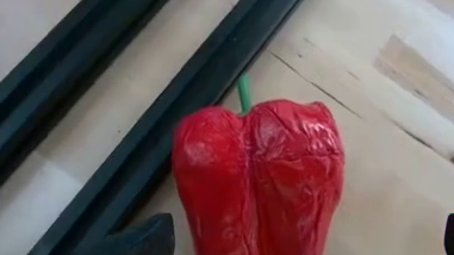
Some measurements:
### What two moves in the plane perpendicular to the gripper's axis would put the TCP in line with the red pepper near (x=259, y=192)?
left by 1.7 centimetres, then up by 0.1 centimetres

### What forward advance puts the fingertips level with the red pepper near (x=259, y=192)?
2.7 centimetres

